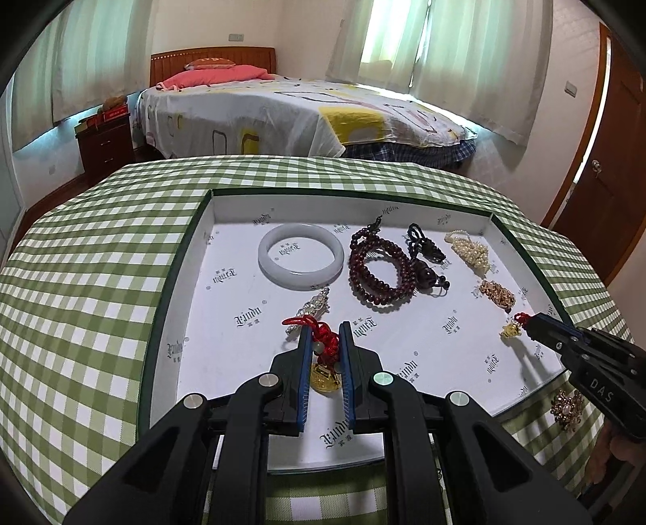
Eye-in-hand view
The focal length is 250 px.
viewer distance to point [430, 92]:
49.2 inches
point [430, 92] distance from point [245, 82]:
51.1 inches
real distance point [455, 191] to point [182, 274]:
19.0 inches
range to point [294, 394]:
2.8 inches
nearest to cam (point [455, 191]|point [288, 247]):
point [288, 247]
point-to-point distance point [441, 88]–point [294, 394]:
72.0 inches
